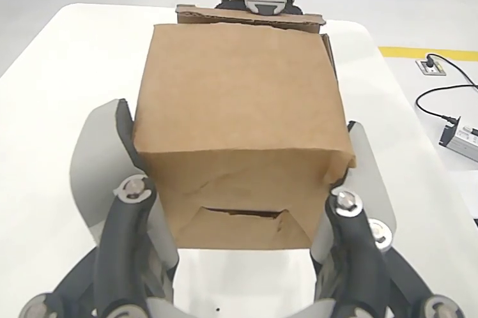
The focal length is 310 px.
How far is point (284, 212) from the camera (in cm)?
11.9
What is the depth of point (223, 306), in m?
0.248
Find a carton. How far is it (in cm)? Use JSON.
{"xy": [241, 108], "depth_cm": 10.9}
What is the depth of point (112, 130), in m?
0.095
